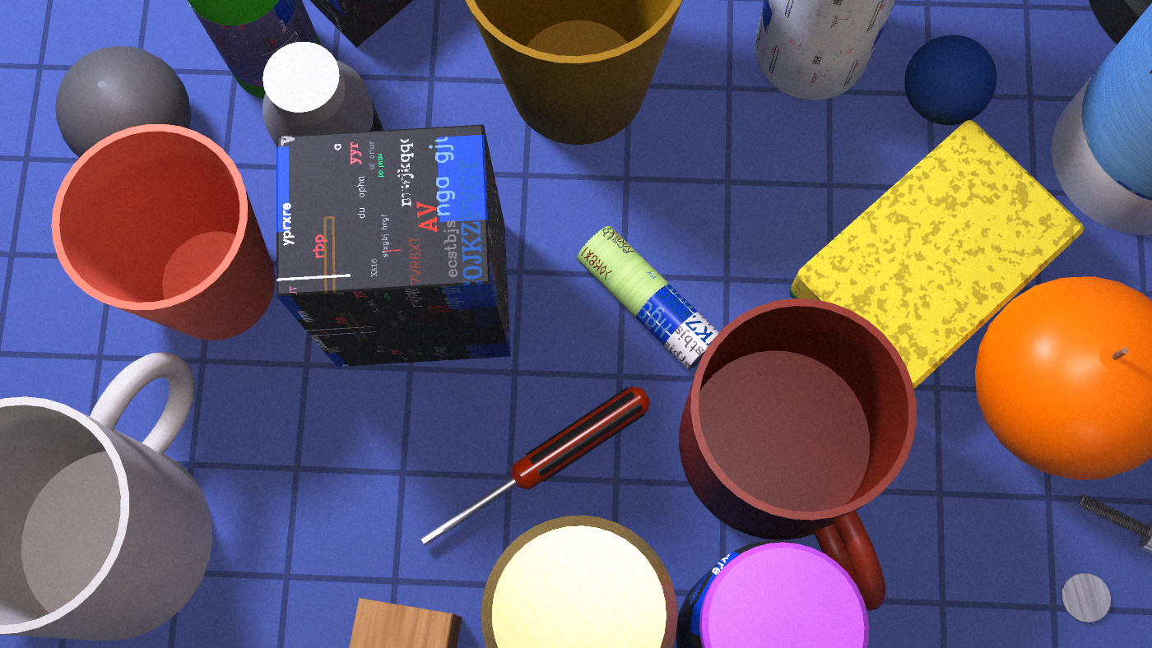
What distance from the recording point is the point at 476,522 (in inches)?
22.80

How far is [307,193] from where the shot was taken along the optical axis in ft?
1.617

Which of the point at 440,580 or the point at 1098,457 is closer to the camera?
the point at 1098,457

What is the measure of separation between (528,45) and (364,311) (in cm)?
18.2

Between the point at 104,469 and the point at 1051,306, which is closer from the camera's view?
the point at 1051,306

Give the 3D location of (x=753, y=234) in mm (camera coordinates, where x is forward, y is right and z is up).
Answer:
(609, 80, 40)

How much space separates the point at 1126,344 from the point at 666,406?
0.617 ft

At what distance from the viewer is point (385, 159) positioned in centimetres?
49.6

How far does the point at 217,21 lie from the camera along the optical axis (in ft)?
1.819

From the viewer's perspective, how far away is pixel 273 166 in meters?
0.621

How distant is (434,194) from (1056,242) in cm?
26.8

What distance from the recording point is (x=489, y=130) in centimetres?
62.4

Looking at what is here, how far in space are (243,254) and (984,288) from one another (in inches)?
11.97

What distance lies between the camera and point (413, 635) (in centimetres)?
53.1

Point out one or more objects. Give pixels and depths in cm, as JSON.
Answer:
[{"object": "screwdriver", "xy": [559, 451], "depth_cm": 57.3}, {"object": "bolt", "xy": [1119, 520], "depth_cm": 56.6}]

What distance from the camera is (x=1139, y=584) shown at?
56.8cm

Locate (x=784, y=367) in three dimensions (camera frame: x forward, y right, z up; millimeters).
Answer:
(590, 91, -19)
